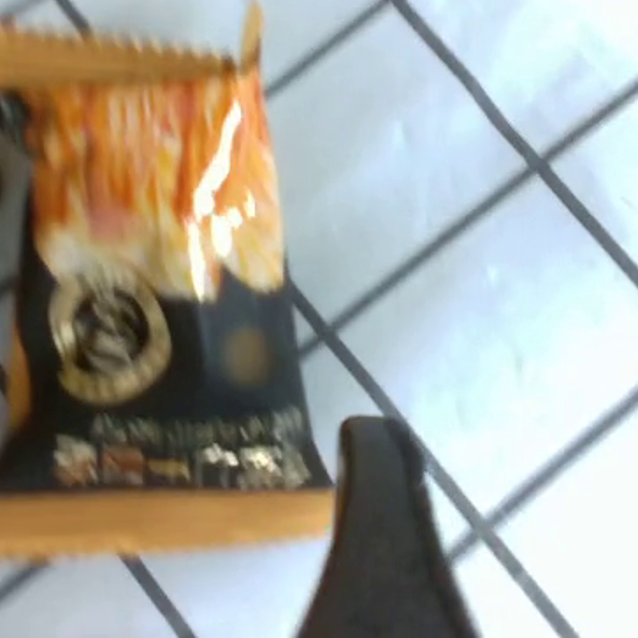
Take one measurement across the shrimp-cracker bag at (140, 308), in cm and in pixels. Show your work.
Physical span ≈ 8.0 cm
Edges: (125, 43), (155, 549)
Span in pixels = sqrt((155 - 125)^2 + (549 - 43)^2) = 507 px
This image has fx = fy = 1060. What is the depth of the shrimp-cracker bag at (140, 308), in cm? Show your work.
Depth = focal length * physical span / span in pixels = 1060 * 8.0 / 507 = 16.7 cm
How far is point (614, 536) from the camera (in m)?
0.181
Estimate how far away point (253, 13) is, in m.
0.202
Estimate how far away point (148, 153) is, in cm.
16.7
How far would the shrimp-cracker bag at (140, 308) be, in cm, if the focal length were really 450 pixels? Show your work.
Depth = focal length * physical span / span in pixels = 450 * 8.0 / 507 = 7.1 cm
